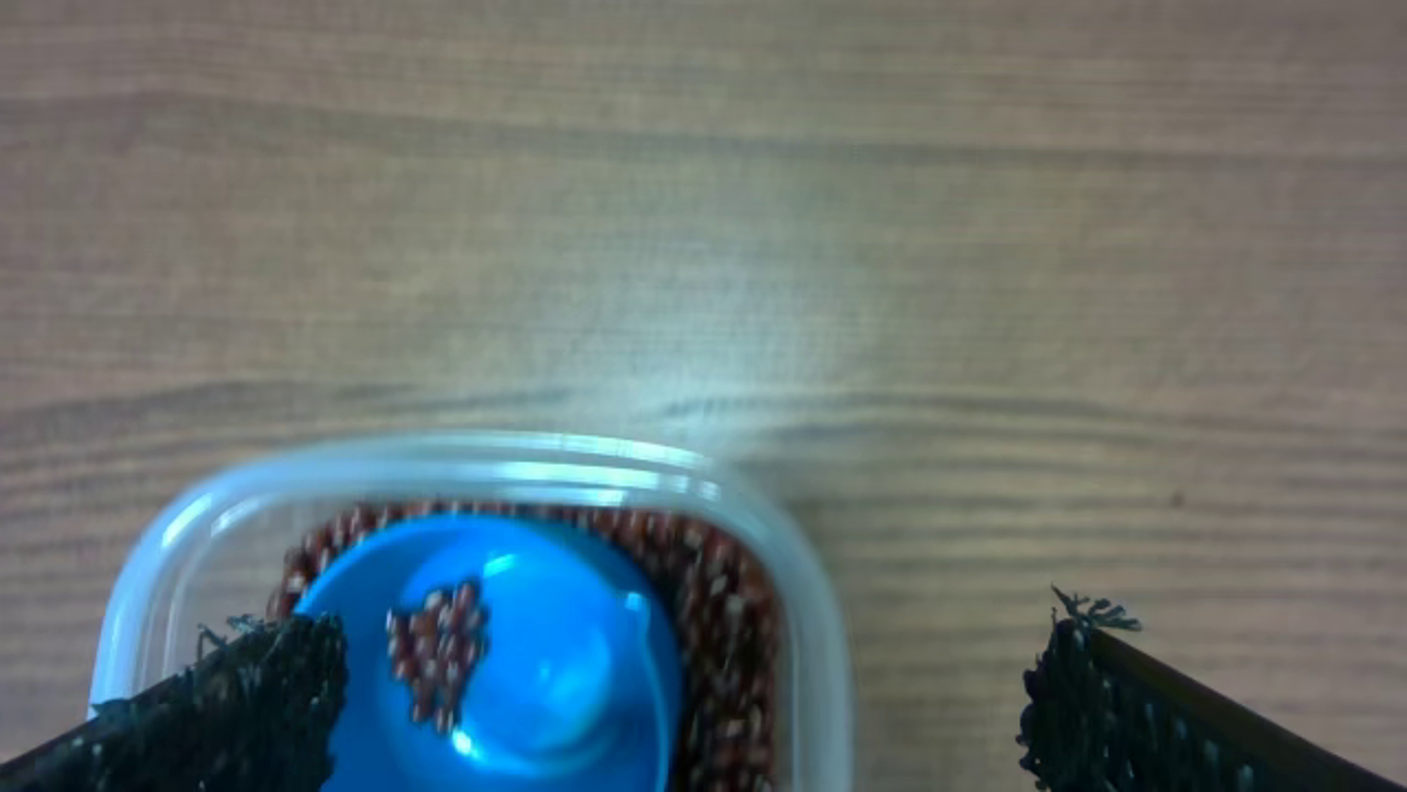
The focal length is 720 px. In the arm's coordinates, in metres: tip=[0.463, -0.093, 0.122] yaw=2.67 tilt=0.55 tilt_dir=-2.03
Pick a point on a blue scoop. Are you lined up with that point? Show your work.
Blue scoop: at (574, 691)
Going straight down, the gripper lands at: (700, 574)
Gap right in the image ≈ -0.032 m
Gap up in the image ≈ -0.031 m
Image right, in the arm's axes = (cos(yaw), sin(yaw)) = (cos(2.67), sin(2.67)) = (-0.891, 0.454)
Image up, in the arm's axes = (-sin(yaw), cos(yaw)) = (-0.454, -0.891)
Move = gap right × image right + gap up × image up = -0.032 × (-0.891, 0.454) + (-0.031) × (-0.454, -0.891) = (0.043, 0.013) m
Target = tip + move = (0.463, -0.093) + (0.043, 0.013) = (0.506, -0.080) m
Distance to move = √(0.043² + 0.013²) = 0.045 m
Lined up (within 0.02 m)? 0.045 ≥ 0.02, so no
